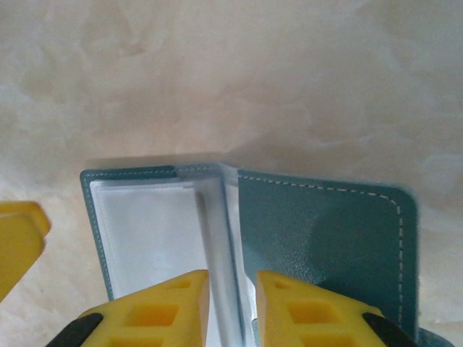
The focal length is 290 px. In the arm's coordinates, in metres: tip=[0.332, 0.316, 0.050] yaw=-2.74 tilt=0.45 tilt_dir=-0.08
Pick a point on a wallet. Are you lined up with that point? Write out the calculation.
Wallet: pixel (166, 222)
Going straight down, the gripper lands at: (265, 236)
Error right in the picture ≈ -0.044 m
Error up in the picture ≈ 0.004 m
Picture right, in the arm's axes = (cos(yaw), sin(yaw)) = (cos(-2.74), sin(-2.74)) = (-0.920, -0.391)
Picture up, in the arm's axes = (-sin(yaw), cos(yaw)) = (0.391, -0.920)
Move = error right × picture right + error up × picture up = -0.044 × (-0.920, -0.391) + 0.004 × (0.391, -0.920) = (0.042, 0.014) m
Target = tip + move = (0.332, 0.316) + (0.042, 0.014) = (0.374, 0.330) m
Length of the move = √(0.042² + 0.014²) = 0.044 m
Lined up (within 0.02 m)? 0.044 ≥ 0.02, so no
